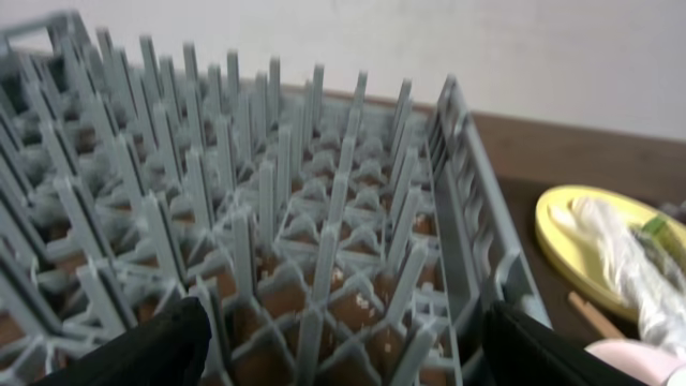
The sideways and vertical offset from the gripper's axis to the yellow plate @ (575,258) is 8.9 inches right and 5.4 inches down.
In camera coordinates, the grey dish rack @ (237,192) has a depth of 13.2 inches.
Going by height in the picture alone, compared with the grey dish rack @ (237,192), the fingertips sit lower.
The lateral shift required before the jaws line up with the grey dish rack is 4.1 inches left.
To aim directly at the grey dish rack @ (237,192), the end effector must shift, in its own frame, down.
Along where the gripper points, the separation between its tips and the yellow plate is 8.2 inches.
